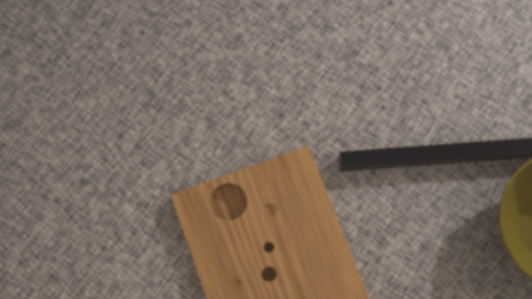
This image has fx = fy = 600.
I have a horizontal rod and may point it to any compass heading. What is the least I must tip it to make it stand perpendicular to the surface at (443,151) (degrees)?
90 deg.
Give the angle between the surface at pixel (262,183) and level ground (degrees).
0 deg.
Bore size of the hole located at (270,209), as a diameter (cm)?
1.3 cm.
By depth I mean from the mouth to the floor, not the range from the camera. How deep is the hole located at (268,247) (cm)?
1.3 cm.
